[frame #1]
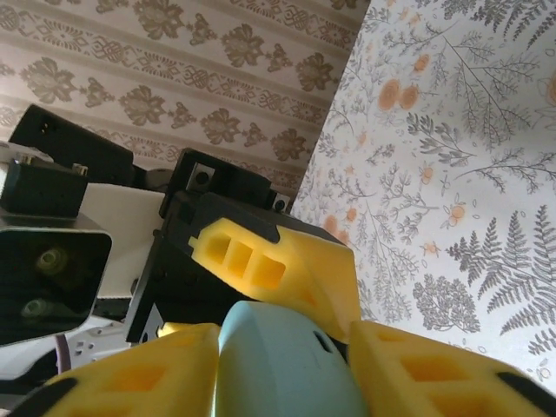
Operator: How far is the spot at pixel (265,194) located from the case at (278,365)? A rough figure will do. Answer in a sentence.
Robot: The straight-line distance between the spot at pixel (265,194) and the case at (278,365) is 101 mm.
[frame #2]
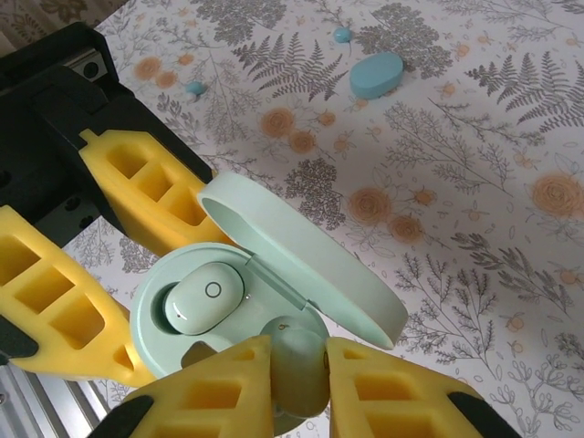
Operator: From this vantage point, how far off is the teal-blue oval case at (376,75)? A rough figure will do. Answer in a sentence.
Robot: The camera sees the teal-blue oval case at (376,75) at a depth of 384 mm.
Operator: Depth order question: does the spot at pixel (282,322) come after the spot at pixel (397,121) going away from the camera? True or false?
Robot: False
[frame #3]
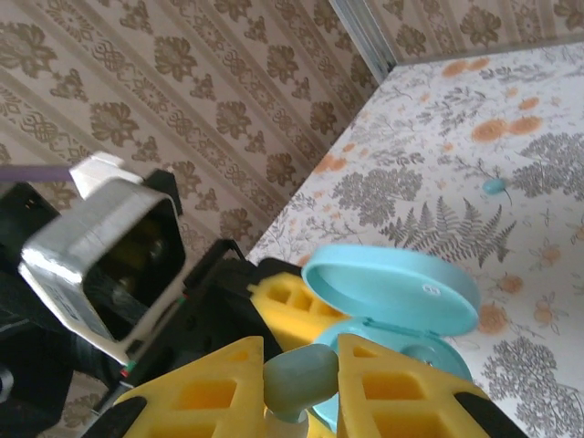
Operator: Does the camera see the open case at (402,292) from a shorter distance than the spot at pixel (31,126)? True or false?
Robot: True
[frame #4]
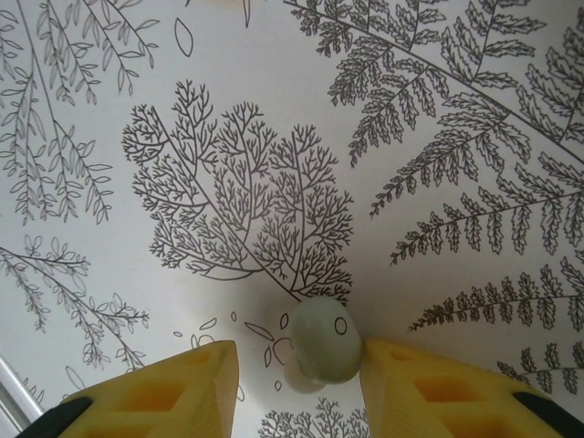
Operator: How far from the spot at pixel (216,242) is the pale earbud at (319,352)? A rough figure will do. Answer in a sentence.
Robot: The spot at pixel (216,242) lies at a distance from the pale earbud at (319,352) of about 40 mm.
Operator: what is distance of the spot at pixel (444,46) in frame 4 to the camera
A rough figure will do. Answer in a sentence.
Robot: The spot at pixel (444,46) in frame 4 sits 75 mm from the camera.
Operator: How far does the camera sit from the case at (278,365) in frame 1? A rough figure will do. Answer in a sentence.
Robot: The camera is separated from the case at (278,365) in frame 1 by 72 mm.
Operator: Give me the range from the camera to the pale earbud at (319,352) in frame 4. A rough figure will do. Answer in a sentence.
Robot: From where the picture was taken, the pale earbud at (319,352) in frame 4 is about 86 mm away.
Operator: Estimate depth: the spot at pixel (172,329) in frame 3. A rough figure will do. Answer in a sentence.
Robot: The camera sees the spot at pixel (172,329) in frame 3 at a depth of 148 mm.
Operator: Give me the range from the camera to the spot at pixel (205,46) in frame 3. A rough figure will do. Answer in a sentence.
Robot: From where the picture was taken, the spot at pixel (205,46) in frame 3 is about 585 mm away.
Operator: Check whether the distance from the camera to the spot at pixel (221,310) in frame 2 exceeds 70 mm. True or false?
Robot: True
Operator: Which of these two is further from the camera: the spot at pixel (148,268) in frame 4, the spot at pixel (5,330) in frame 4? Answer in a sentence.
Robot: Of the spot at pixel (148,268) in frame 4 and the spot at pixel (5,330) in frame 4, the one farther from the camera is the spot at pixel (5,330) in frame 4.
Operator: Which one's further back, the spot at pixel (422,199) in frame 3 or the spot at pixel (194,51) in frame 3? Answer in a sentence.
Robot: Ranking the spot at pixel (422,199) in frame 3 and the spot at pixel (194,51) in frame 3 by depth, the farther comes out as the spot at pixel (194,51) in frame 3.
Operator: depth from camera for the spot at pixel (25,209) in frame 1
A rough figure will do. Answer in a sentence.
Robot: The spot at pixel (25,209) in frame 1 is at a depth of 110 mm.
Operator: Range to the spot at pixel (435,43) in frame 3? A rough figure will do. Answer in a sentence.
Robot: The z-distance from the camera to the spot at pixel (435,43) in frame 3 is 654 mm.
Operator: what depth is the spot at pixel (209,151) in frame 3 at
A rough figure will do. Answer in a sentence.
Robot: The distance between the lens and the spot at pixel (209,151) in frame 3 is 631 mm.
